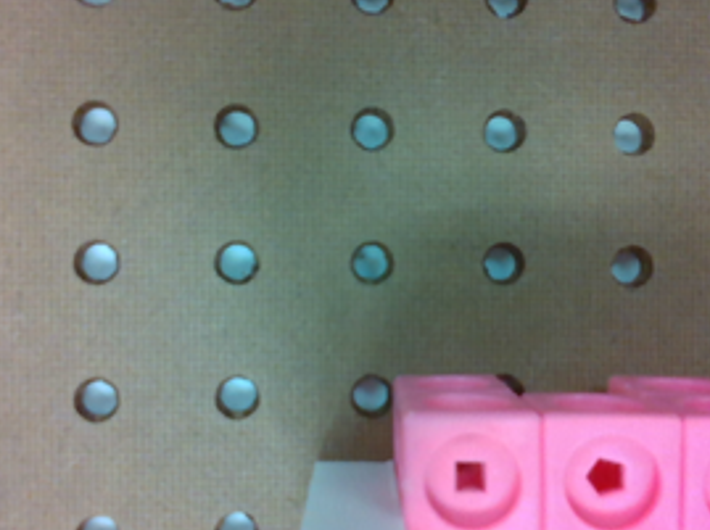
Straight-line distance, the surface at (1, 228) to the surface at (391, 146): 2.9 inches.
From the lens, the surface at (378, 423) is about 6.1 inches away.
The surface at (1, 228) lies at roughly 5.9 inches from the camera.
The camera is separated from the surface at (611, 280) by 6.1 inches.
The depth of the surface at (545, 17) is 6.1 inches.
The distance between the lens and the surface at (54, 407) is 6.0 inches.
